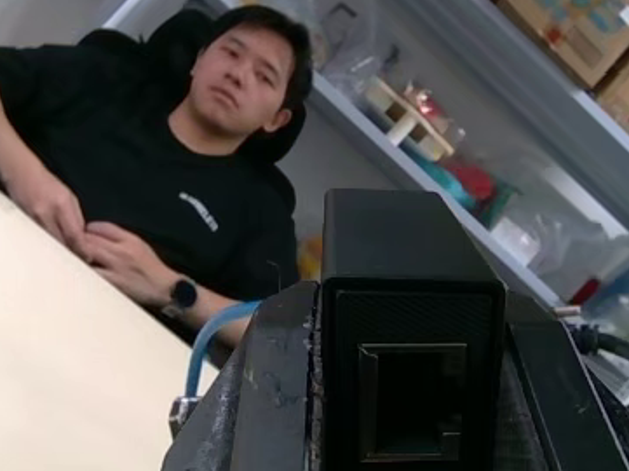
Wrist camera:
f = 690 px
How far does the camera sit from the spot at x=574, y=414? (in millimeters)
about 66 millimeters
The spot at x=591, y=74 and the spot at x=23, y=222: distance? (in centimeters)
about 137 centimeters
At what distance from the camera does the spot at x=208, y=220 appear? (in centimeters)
about 109 centimeters
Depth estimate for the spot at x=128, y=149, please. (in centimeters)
about 106 centimeters
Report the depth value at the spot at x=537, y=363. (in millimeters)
about 74 millimeters
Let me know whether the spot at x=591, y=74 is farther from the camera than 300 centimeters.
no
